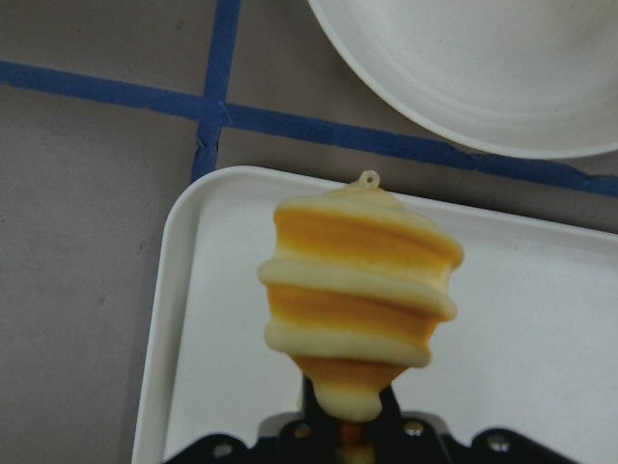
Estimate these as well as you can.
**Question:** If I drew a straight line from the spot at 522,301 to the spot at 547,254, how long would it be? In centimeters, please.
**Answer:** Estimated: 2.3cm.

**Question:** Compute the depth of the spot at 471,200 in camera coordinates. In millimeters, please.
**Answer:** 196mm from the camera.

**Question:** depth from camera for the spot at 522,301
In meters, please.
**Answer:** 0.199m.

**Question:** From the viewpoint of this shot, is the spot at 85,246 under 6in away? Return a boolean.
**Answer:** false

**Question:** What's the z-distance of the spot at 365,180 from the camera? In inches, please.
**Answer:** The camera is 7.6in from the spot at 365,180.

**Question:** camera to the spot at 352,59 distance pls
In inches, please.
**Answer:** Maybe 6.3in.

